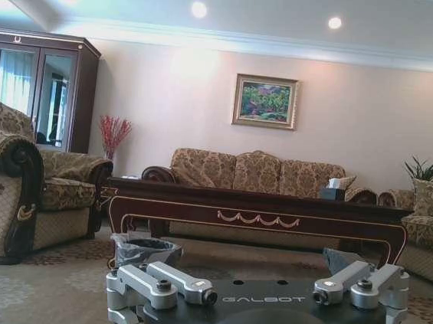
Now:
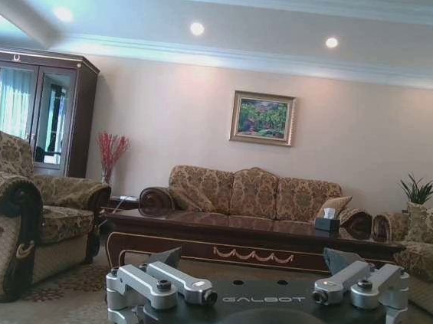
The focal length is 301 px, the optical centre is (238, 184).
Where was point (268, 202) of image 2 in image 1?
[271, 184]
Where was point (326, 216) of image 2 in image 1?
[331, 186]
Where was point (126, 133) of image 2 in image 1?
[127, 117]
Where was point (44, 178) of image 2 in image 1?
[46, 153]
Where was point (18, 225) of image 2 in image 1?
[19, 187]
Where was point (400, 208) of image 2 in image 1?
[405, 188]
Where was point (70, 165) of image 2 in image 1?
[71, 148]
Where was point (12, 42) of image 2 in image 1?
[13, 24]
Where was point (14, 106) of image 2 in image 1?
[16, 88]
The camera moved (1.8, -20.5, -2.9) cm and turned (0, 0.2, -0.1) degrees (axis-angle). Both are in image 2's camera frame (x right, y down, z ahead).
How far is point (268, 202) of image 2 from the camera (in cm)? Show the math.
Same point in image 1: (271, 184)
Lens distortion: small
With the camera's turn undone = (271, 184) rotated by (0, -0.2, 0.1) degrees = (270, 184)
Parallax in y = 184 - 202 = -18 px
Pixels from centre = 184 - 184 = 0 px
Depth = (focal length * move down - pixels from centre * move ahead) / parallax = (301 * (-20.5) - 0 * (-2.9)) / (-18) = (-6170.5 - 0) / (-18) = -6170.5 / (-18) = 342.8 cm
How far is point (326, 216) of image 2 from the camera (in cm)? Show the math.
Same point in image 1: (331, 186)
Lens distortion: small
With the camera's turn undone = (331, 186) rotated by (0, -0.2, 0.1) degrees = (330, 186)
Parallax in y = 186 - 216 = -30 px
Pixels from centre = 186 - 184 = 2 px
Depth = (focal length * move down - pixels from centre * move ahead) / parallax = (301 * (-20.5) - 2 * (-2.9)) / (-30) = (-6170.5 - (-5.8)) / (-30) = -6164.7 / (-30) = 205.5 cm
